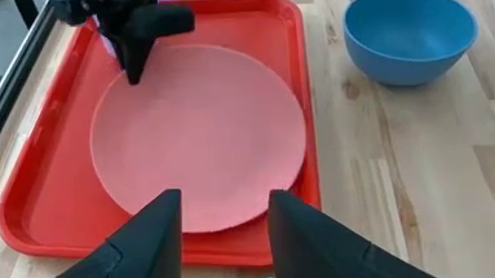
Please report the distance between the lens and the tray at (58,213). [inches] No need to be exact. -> 19
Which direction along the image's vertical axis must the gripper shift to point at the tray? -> down
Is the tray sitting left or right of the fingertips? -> left
